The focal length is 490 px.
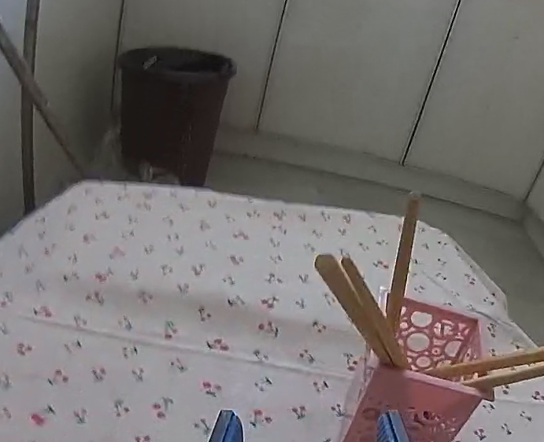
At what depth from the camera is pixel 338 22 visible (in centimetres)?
111.3

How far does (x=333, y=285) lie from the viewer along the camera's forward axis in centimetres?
18.6

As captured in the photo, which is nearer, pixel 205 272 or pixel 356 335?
pixel 356 335

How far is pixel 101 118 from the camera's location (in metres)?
1.147

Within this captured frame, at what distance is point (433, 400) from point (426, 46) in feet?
3.505

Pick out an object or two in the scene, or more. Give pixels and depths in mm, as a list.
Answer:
- cherry-print tablecloth [61,360]: 334 mm

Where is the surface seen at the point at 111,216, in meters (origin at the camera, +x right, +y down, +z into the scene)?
(-0.174, -0.009, 0.508)

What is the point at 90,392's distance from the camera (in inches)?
12.35

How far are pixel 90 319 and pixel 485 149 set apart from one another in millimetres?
1182

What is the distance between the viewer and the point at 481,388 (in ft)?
0.811

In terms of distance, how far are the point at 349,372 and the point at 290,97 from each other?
95.4cm

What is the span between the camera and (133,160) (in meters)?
1.030

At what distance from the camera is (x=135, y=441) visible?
0.947ft

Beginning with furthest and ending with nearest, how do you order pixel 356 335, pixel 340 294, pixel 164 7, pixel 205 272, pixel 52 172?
pixel 164 7 → pixel 52 172 → pixel 205 272 → pixel 356 335 → pixel 340 294

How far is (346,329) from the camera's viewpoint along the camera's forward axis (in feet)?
1.353

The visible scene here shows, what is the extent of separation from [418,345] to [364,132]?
1006 millimetres

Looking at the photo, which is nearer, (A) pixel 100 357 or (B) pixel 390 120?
(A) pixel 100 357

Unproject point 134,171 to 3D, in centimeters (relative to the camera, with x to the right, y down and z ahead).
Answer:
(-28.9, -11.0, 99.6)
